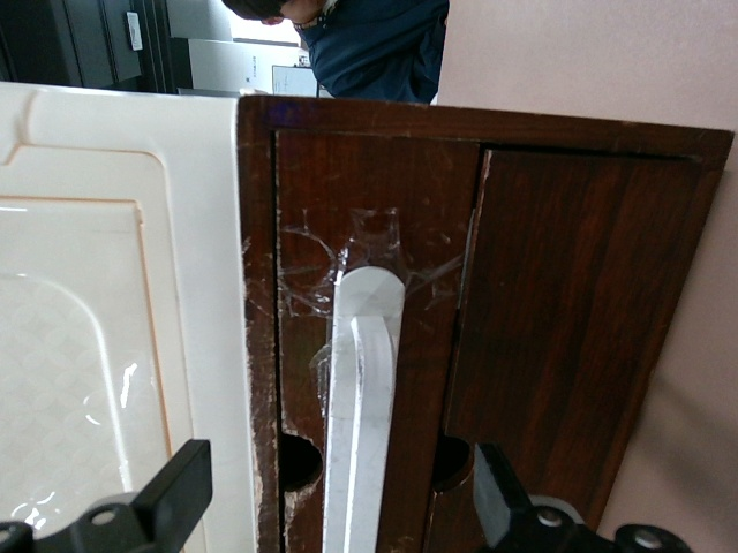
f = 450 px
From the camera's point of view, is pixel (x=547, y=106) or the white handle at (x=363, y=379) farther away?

pixel (x=547, y=106)

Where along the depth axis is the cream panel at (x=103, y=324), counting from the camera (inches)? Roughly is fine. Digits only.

8

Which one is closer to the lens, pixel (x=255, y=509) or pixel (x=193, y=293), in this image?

pixel (x=193, y=293)

